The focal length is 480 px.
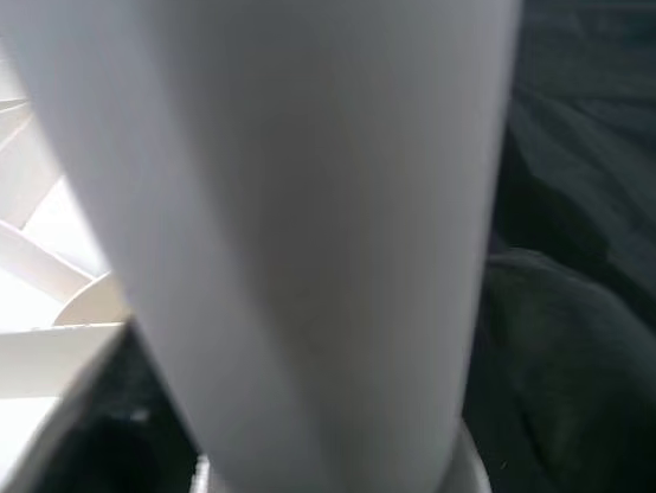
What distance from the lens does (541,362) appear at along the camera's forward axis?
0.069 meters

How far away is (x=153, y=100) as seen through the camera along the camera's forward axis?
45 millimetres

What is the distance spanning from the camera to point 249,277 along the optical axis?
0.056 meters

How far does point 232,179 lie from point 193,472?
1.56 inches

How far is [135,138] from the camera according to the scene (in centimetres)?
4.6

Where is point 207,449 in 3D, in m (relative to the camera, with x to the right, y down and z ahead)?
(-0.016, 0.027, 0.066)

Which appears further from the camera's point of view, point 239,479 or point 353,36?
point 239,479

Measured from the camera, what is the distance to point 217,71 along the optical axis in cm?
4.4

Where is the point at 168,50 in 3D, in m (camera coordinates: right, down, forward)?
(-0.015, -0.018, 0.043)

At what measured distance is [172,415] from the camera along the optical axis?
2.45 inches

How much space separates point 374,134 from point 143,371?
1.71 inches

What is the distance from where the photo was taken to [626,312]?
70 millimetres

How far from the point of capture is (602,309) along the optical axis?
69 mm

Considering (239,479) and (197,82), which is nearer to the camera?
(197,82)

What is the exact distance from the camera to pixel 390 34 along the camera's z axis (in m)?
0.045

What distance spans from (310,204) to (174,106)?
0.017 metres

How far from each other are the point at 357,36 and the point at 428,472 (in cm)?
5.8

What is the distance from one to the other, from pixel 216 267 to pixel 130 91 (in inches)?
0.83

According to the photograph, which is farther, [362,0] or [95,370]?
[95,370]

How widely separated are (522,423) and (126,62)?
71 millimetres

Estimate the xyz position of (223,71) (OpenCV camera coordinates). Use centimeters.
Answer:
(-1.0, -1.6, 4.4)
